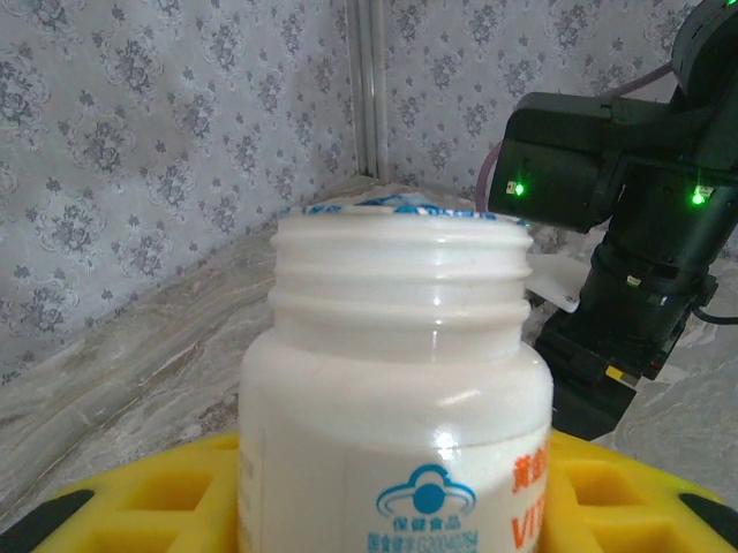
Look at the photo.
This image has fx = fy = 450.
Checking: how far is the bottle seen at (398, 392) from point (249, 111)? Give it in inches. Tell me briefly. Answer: Somewhere around 24.0 inches.
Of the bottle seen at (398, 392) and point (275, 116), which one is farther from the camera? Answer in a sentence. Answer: It's point (275, 116).
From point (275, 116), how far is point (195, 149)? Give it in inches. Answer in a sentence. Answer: That's roughly 5.4 inches.
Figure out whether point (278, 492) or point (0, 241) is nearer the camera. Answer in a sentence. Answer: Point (278, 492) is closer to the camera.
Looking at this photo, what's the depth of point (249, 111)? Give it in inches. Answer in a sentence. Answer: I'd say 23.2 inches.
